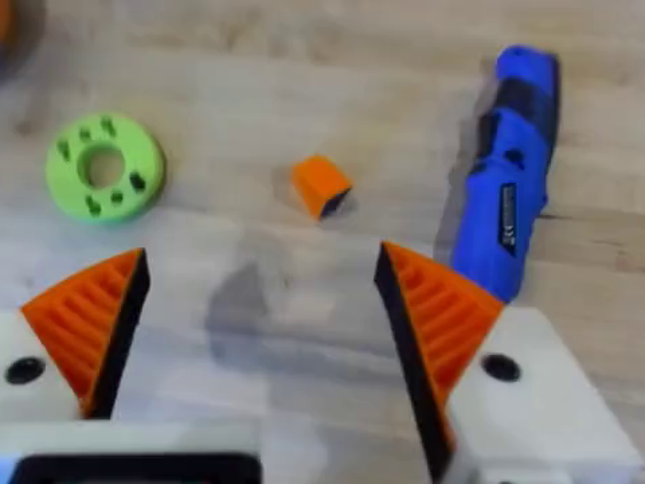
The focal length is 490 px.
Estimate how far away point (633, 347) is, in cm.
36.2
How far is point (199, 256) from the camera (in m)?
0.38
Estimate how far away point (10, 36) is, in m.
0.40
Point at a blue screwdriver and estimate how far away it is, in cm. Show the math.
Location: (505, 190)
Endpoints: (473, 165), (546, 180)
Size in pixels = sqrt((546 - 473)**2 + (180 - 165)**2) = 75 px
Real size ~ 5.0 cm
Distance = focal length * real size / size in pixels = 490 * 5.0 / 75 = 32.7 cm
